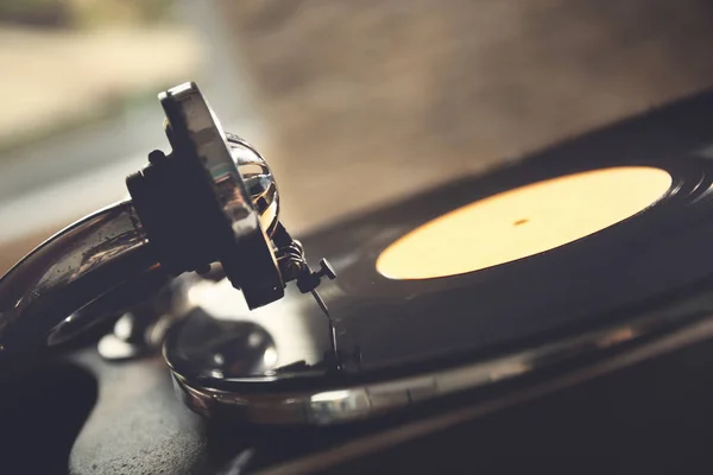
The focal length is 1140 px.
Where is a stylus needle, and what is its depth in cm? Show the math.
Pixel: (330, 322)
Edges: (315, 289), (338, 368)
Span in the image = √((338 − 315)² + (368 − 289)²) = 82 px
True span ≈ 1.6 cm
Depth = focal length × true span / span in the image = 1140 × 1.6 / 82 = 22.2 cm
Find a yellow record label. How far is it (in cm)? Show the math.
Pixel: (522, 221)
Edges: (377, 268), (669, 176)
Span in the image = √((669 − 377)² + (268 − 176)²) = 306 px
True span ≈ 7.7 cm
Depth = focal length × true span / span in the image = 1140 × 7.7 / 306 = 28.7 cm
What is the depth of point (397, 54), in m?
0.389
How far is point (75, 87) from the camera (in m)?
0.377
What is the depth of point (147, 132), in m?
0.388
